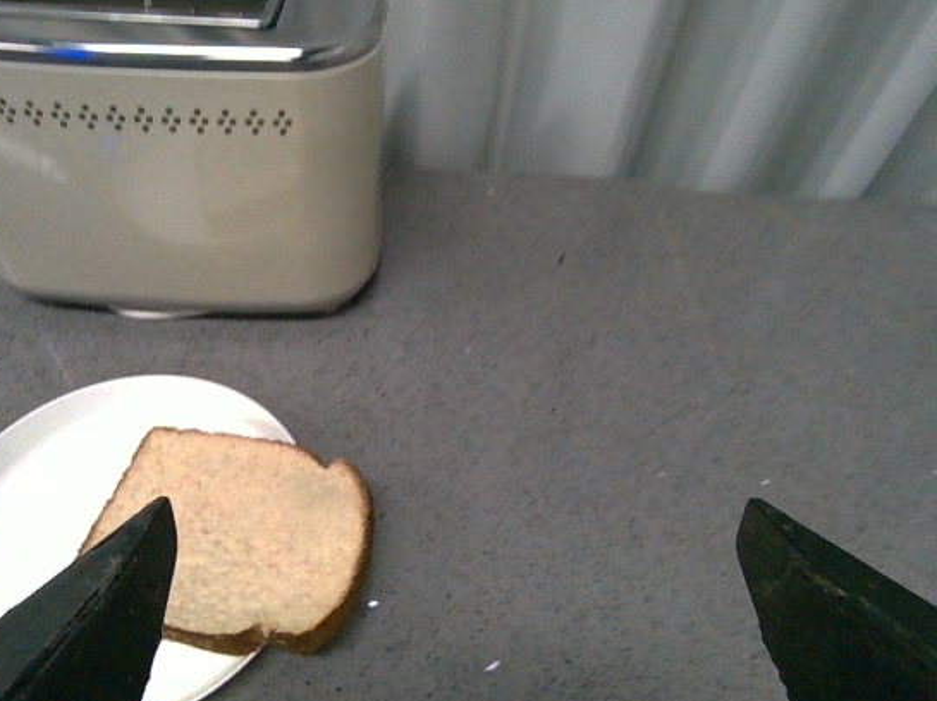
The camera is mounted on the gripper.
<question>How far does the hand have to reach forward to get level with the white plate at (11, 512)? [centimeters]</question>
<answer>18.7 cm</answer>
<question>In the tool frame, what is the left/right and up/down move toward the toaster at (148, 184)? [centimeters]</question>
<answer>left: 13.5 cm; down: 2.8 cm</answer>
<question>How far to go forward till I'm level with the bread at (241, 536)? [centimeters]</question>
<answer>15.9 cm</answer>
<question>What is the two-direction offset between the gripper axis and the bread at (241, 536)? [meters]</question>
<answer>left: 0.076 m; down: 0.159 m</answer>
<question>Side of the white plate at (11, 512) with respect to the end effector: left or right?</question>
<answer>left</answer>
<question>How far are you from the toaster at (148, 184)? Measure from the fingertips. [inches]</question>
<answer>12.4 in</answer>
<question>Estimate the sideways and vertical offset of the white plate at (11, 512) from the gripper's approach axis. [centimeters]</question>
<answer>left: 20.2 cm; down: 17.1 cm</answer>
